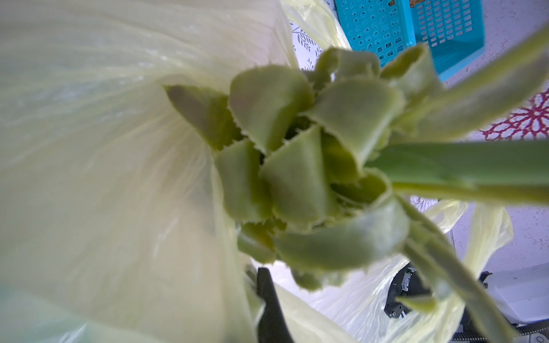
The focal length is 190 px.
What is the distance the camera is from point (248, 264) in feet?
0.356

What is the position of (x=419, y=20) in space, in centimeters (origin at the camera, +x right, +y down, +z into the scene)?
(36.5, -32.3, 44.2)

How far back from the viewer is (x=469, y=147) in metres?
0.056

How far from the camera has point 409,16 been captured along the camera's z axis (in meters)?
0.230

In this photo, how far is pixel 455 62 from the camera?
30.3 centimetres

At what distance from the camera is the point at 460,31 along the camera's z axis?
40.6cm

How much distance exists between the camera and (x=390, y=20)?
24.5 centimetres

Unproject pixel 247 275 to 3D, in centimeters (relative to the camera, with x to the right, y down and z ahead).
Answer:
(-0.6, 4.5, 8.8)

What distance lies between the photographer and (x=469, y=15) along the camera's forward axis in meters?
0.391

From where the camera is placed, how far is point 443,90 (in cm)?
6.4

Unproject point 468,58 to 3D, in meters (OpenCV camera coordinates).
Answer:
(0.346, -0.174, 0.320)

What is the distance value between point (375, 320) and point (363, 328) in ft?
0.129

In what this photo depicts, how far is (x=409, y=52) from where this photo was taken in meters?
0.073

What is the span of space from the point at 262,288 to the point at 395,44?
0.316 m
